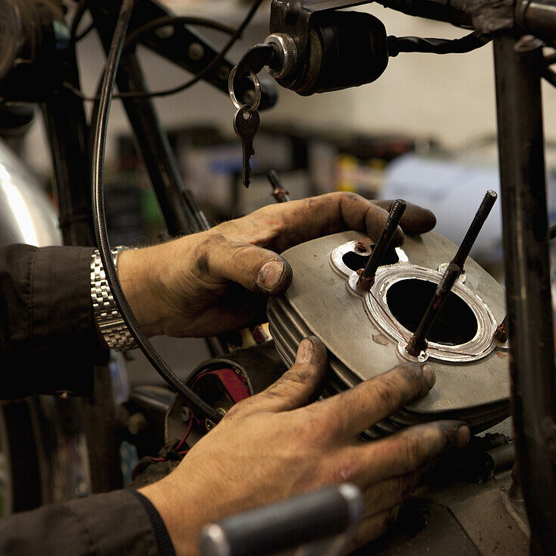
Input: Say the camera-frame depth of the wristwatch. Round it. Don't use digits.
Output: Sixty-four centimetres.
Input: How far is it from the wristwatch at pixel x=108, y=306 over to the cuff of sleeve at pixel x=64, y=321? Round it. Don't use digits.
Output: Three centimetres.
